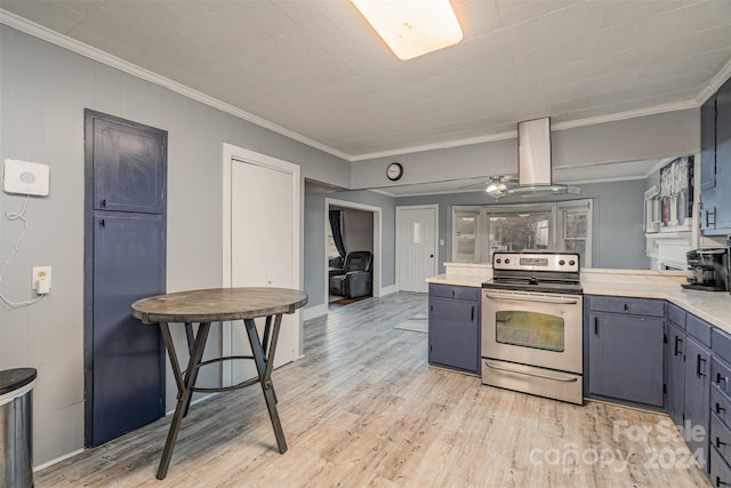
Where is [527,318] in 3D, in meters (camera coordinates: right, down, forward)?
(1.36, 0.63, 2.73)

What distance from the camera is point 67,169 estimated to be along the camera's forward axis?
6.07ft

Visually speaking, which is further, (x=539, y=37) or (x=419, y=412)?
(x=419, y=412)

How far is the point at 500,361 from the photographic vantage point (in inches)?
111

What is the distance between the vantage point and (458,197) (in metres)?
7.03

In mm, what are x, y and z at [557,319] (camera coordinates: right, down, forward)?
(1542, 604, 2600)

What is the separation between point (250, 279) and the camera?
2.91 metres

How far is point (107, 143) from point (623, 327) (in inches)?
148

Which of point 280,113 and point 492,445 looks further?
point 280,113

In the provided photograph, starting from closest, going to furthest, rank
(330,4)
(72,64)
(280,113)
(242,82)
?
(330,4) < (72,64) < (242,82) < (280,113)

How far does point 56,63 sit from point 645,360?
166 inches

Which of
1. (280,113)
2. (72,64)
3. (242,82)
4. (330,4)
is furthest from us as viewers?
(280,113)

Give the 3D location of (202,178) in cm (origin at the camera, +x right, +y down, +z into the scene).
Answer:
(-127, -51, 253)

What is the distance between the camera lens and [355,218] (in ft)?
29.0

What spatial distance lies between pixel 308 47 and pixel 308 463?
239cm

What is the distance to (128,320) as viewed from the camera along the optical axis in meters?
2.11

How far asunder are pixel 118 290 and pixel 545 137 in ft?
11.7

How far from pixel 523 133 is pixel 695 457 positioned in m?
2.57

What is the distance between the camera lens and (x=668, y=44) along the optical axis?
1834 mm

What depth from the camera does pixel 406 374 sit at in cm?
310

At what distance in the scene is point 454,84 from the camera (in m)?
2.32

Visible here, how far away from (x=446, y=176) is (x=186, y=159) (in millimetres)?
2561

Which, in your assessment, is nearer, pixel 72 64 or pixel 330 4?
pixel 330 4
